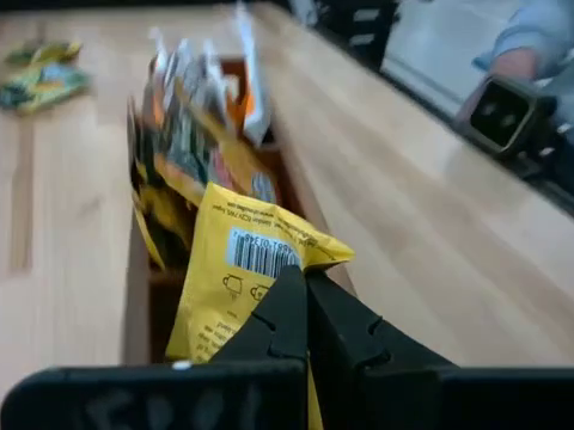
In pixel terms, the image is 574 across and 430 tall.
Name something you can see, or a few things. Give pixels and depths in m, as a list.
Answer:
- yellow tea sachet (248, 258): 0.112 m
- table (438, 215): 0.252 m

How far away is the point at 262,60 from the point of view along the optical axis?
1.364 ft

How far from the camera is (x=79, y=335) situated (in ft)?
0.54

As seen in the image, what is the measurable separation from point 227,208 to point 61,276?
0.12 meters

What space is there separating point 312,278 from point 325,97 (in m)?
0.29

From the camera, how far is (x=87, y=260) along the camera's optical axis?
0.20m

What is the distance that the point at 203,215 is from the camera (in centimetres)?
12.0

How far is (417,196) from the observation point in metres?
0.26

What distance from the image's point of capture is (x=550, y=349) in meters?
0.19

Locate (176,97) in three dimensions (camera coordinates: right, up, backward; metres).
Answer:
(-0.048, 0.051, -0.167)

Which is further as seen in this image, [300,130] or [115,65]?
[115,65]

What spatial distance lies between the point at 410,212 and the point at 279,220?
0.526ft

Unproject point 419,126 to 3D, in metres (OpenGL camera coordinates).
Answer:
(0.113, 0.077, -0.338)

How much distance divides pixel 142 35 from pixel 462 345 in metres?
0.44

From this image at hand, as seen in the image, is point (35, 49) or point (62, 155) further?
point (35, 49)

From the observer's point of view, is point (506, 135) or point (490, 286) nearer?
point (490, 286)

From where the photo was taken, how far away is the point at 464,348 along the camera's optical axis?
0.18 metres

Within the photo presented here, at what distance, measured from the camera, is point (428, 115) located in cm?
35.5
